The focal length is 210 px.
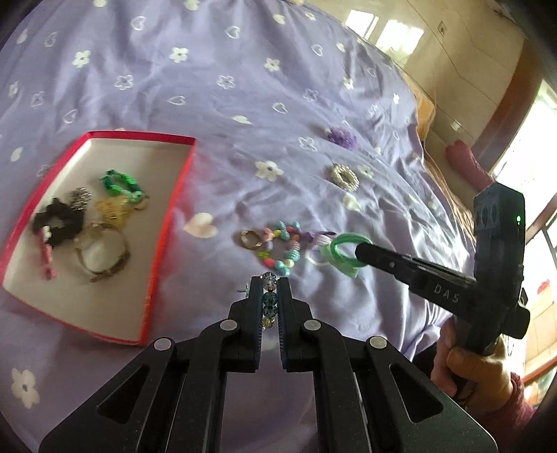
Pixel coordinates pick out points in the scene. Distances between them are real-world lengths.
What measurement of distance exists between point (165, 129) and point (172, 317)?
312mm

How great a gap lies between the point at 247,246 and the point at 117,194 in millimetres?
176

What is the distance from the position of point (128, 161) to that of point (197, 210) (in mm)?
149

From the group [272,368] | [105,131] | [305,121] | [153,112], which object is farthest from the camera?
[305,121]

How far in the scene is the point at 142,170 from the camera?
25.8cm

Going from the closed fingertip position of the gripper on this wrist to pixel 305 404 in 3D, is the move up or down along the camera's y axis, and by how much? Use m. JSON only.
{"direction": "down", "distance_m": 0.094}

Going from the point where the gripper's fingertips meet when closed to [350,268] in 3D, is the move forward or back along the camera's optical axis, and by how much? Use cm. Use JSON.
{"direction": "forward", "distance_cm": 5.6}

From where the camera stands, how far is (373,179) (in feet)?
1.358

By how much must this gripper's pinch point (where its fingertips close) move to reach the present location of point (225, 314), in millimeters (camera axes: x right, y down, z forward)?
(-39, 41, 50)

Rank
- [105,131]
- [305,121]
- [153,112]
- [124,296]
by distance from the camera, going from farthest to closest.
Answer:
1. [305,121]
2. [153,112]
3. [105,131]
4. [124,296]

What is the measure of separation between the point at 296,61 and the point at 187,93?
12.06 inches

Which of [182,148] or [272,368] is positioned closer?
[272,368]

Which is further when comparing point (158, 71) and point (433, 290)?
point (158, 71)

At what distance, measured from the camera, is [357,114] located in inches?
22.90

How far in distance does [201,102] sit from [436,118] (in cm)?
154.6

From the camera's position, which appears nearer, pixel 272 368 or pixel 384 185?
pixel 272 368

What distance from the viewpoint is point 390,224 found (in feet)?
1.102

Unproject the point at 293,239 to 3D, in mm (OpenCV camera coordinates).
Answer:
(29, 12, 254)

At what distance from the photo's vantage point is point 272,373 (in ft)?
0.431

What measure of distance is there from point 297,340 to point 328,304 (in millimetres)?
147

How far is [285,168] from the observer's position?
0.334 meters

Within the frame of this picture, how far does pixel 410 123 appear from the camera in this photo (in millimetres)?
677

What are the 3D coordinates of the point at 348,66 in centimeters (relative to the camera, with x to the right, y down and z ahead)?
(25.4, -51.6, 49.8)

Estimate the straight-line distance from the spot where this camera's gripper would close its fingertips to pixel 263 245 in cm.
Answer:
11.0

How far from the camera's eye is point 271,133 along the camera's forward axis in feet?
1.265

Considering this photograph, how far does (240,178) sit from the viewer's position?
29.8cm

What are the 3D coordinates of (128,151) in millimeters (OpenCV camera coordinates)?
(-220, -123, 271)
